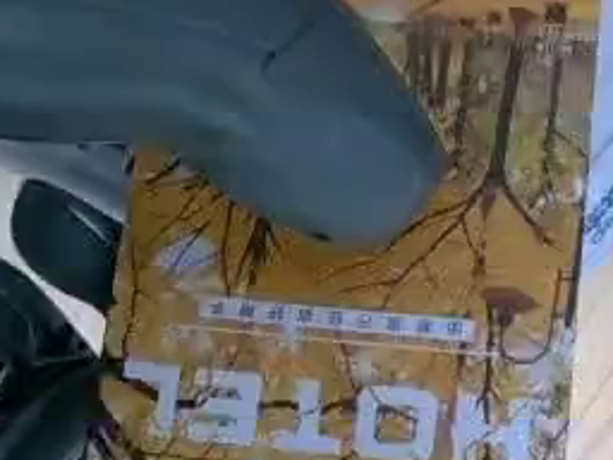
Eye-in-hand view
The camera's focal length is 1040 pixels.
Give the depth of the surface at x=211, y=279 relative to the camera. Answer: 119mm
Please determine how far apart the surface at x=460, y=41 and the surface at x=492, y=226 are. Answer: 22mm
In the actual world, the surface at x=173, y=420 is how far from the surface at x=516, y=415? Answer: 38mm
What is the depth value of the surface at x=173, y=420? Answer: 116mm
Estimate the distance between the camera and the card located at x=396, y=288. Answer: 115mm
